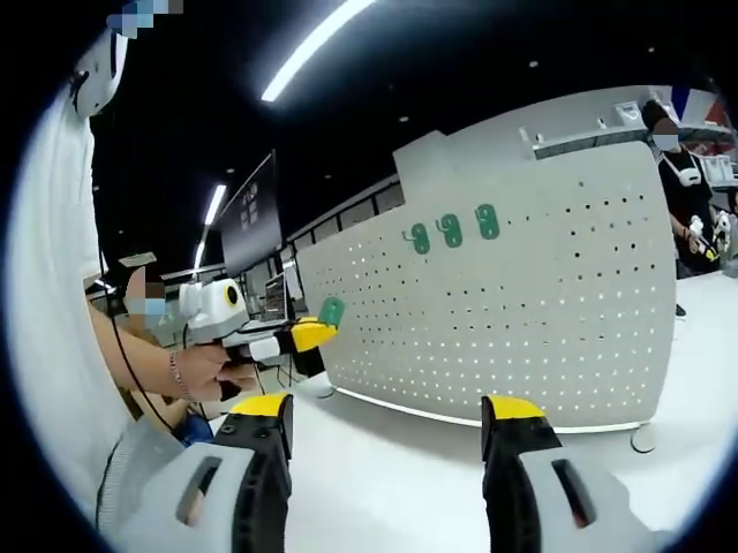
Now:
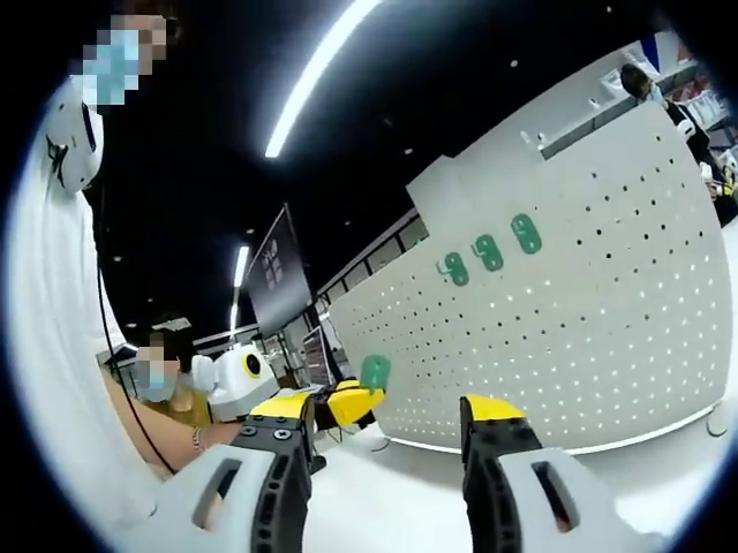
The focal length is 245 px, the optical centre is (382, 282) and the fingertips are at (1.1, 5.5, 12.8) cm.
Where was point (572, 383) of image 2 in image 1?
[505, 360]
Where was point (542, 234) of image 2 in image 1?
[501, 225]
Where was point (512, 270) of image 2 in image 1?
[469, 250]
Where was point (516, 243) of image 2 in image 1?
[476, 228]
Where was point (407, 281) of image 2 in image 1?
[374, 241]
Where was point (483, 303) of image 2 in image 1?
[438, 273]
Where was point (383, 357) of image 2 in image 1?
[340, 300]
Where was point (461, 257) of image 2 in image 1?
[426, 229]
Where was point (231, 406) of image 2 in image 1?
[209, 329]
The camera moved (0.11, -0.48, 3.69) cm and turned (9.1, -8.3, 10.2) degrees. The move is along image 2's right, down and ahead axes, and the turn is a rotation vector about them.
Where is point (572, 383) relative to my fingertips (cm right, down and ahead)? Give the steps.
Match in image 1: (505, 360)
Lens distortion: too large to triangulate
Depth ≈ 20.7 cm
Right of the camera ≈ 22.6 cm
Down from the camera ≈ 12.0 cm
From the fingertips = (right, down, depth) - fingertips = (22.6, 12.0, 20.7) - (1.1, 5.5, 12.8) = (21.5, 6.5, 7.9) cm
Between the fingers? no
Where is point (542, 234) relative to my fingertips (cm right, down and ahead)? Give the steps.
Match in image 1: (501, 225)
Lens distortion: too large to triangulate
Depth ≈ 21.6 cm
Right of the camera ≈ 17.0 cm
Down from the camera ≈ -5.2 cm
From the fingertips = (right, down, depth) - fingertips = (17.0, -5.2, 21.6) - (1.1, 5.5, 12.8) = (15.9, -10.7, 8.8) cm
Between the fingers? no
